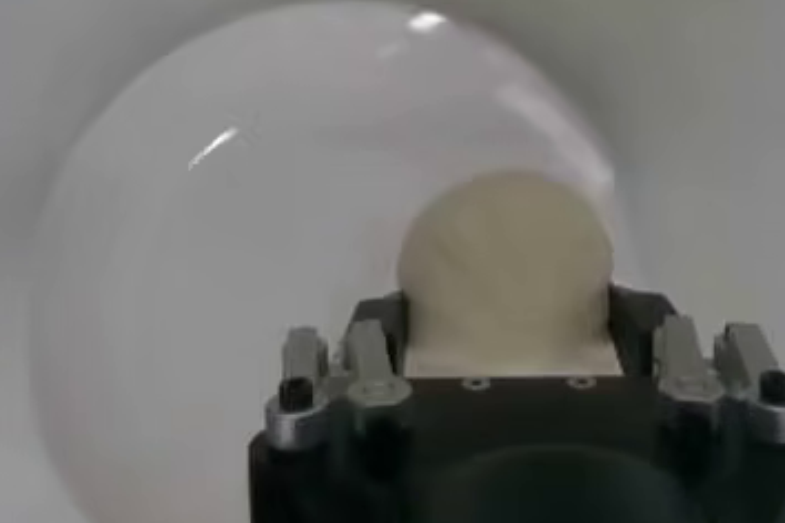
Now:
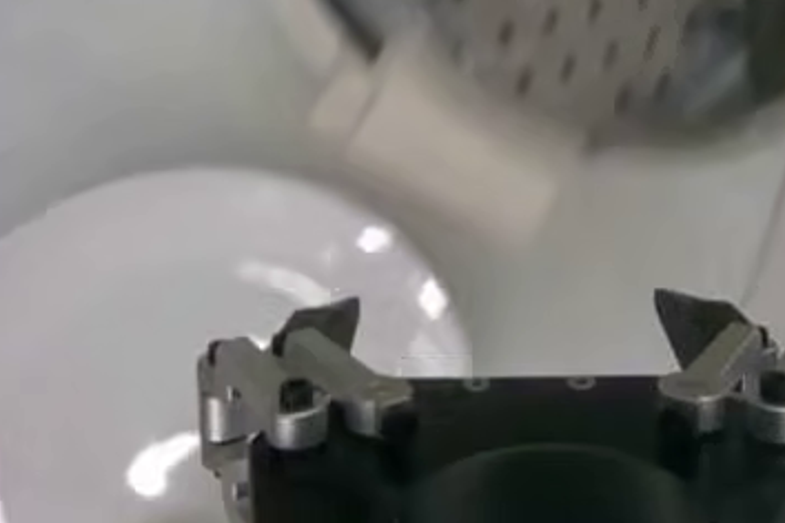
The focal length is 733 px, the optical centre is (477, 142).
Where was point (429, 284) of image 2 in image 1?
[532, 83]
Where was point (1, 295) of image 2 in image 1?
[104, 206]
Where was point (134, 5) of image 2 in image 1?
out of view
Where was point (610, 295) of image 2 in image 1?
[723, 48]
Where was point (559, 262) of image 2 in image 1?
[658, 27]
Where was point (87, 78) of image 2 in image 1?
out of view
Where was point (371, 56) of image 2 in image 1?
out of view
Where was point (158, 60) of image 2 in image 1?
out of view
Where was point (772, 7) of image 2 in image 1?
out of view
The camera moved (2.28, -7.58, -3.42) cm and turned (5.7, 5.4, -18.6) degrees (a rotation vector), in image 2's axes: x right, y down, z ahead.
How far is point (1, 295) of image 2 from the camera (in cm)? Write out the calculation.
Same point in image 1: (104, 206)
Lens distortion: small
With the camera's turn undone = (104, 206) rotated by (-5.7, -5.4, 18.6) degrees = (-2, 142)
Disparity in y = 142 - 295 = -153 px
Pixels from centre = 142 - 142 = 0 px
Depth = (focal length * move down - pixels from centre * move ahead) / disparity = (733 * (-7.58) - 0 * (-3.42)) / (-153) = (-5556.14 - 0) / (-153) = -5556.14 / (-153) = 36.3 cm
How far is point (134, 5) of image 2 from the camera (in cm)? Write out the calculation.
Same point in image 1: out of view, so can't triangulate
Depth ≈ 39.7 cm
